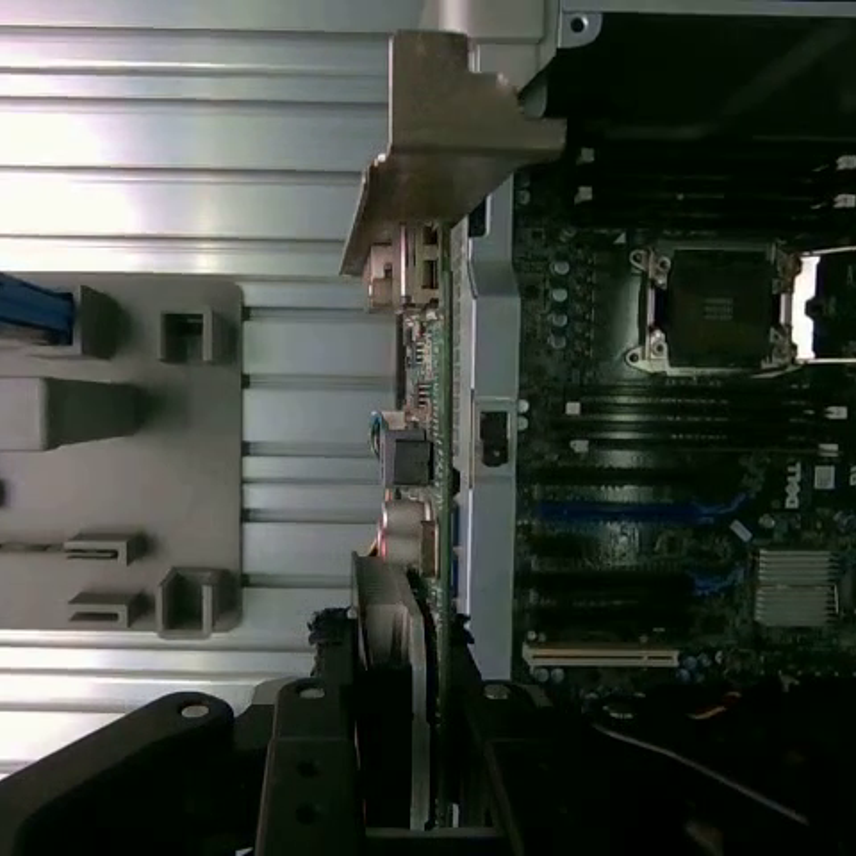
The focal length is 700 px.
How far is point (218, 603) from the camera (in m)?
0.404
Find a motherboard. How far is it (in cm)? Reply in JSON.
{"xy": [719, 462], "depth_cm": 40.0}
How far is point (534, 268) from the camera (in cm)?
39.4
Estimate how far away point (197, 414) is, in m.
0.413
